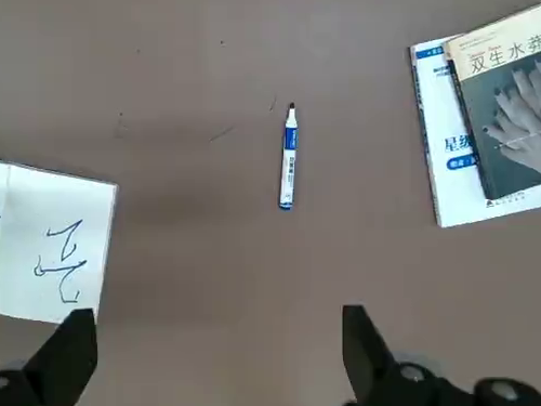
[request] find the forward offset of the slim blue-and-white marker from the fingertips along the tool axis
[reply] 14.8 in
[request] To point the jaws dead-on at the slim blue-and-white marker, how much should they move horizontally and vertically in the gripper's frame?
[reply] 2.5 in to the right, then 2.3 in up
